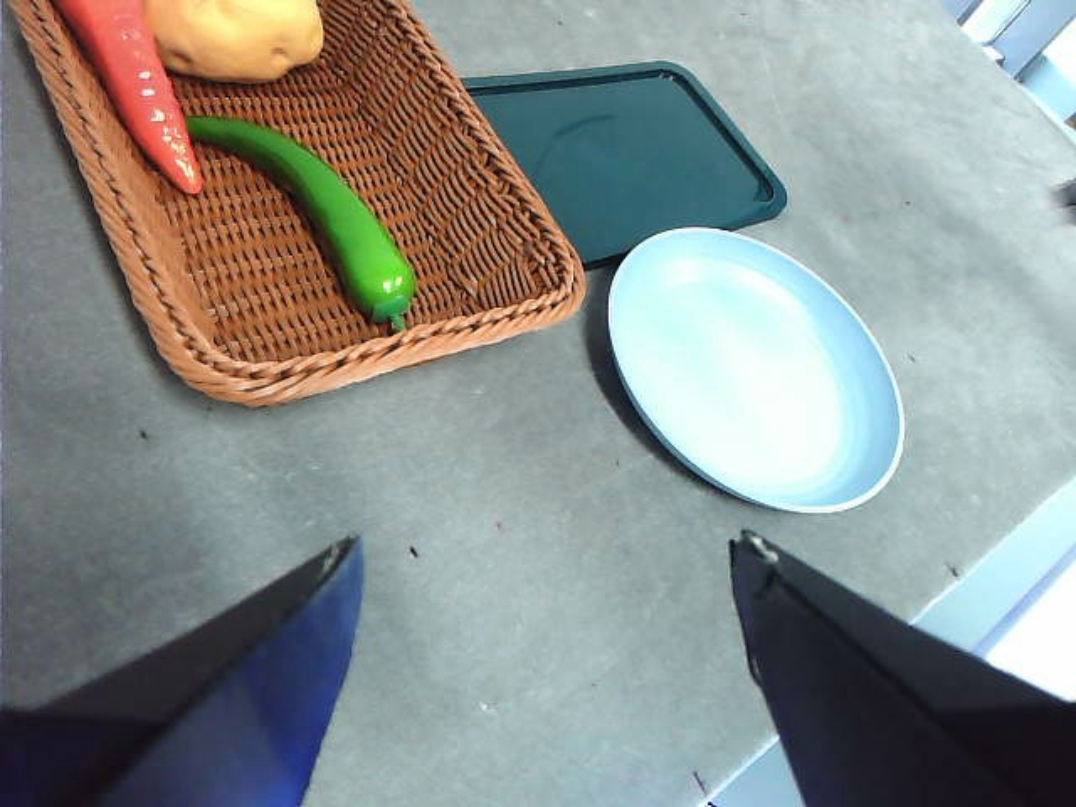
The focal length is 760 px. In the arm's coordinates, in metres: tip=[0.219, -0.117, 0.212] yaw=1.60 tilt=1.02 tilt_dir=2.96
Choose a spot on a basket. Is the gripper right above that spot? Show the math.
Basket: at (486, 320)
Going straight down, the gripper lands at: (381, 774)
Gap right in the image ~ 0.014 m
Gap up in the image ~ 0.172 m
Image right, in the arm's axes = (cos(yaw), sin(yaw)) = (cos(1.60), sin(1.60)) = (-0.029, 1.000)
Image up, in the arm's axes = (-sin(yaw), cos(yaw)) = (-1.000, -0.029)
Move = gap right * image right + gap up * image up = 0.014 * (-0.029, 1.000) + 0.172 * (-1.000, -0.029) = (-0.172, 0.009) m
New position = tip + move = (0.219, -0.117) + (-0.172, 0.009) = (0.047, -0.108) m
Length of the move = sqrt((-0.172)**2 + 0.009**2) = 0.172 m
Lined up (within 0.02 m)? 0.172 >= 0.02, so no
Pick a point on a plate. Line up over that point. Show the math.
Plate: at (757, 370)
Going straight down, the gripper lands at: (381, 774)
Gap right in the image ~ 0.201 m
Gap up in the image ~ 0.238 m
Image right, in the arm's axes = (cos(yaw), sin(yaw)) = (cos(1.60), sin(1.60)) = (-0.029, 1.000)
Image up, in the arm's axes = (-sin(yaw), cos(yaw)) = (-1.000, -0.029)
Move = gap right * image right + gap up * image up = 0.201 * (-0.029, 1.000) + 0.238 * (-1.000, -0.029) = (-0.244, 0.194) m
New position = tip + move = (0.219, -0.117) + (-0.244, 0.194) = (-0.025, 0.077) m
Length of the move = sqrt((-0.244)**2 + 0.194**2) = 0.312 m
Lined up to begin with (within 0.02 m)? 0.312 >= 0.02, so no
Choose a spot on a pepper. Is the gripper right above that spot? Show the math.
Pepper: at (318, 204)
Going straight down, the gripper lands at: (381, 774)
Gap right in the image ~ -0.068 m
Gap up in the image ~ 0.239 m
Image right, in the arm's axes = (cos(yaw), sin(yaw)) = (cos(1.60), sin(1.60)) = (-0.029, 1.000)
Image up, in the arm's axes = (-sin(yaw), cos(yaw)) = (-1.000, -0.029)
Move = gap right * image right + gap up * image up = -0.068 * (-0.029, 1.000) + 0.239 * (-1.000, -0.029) = (-0.237, -0.075) m
New position = tip + move = (0.219, -0.117) + (-0.237, -0.075) = (-0.018, -0.192) m
Length of the move = sqrt((-0.237)**2 + (-0.075)**2) = 0.249 m
Lined up (within 0.02 m)? 0.249 >= 0.02, so no
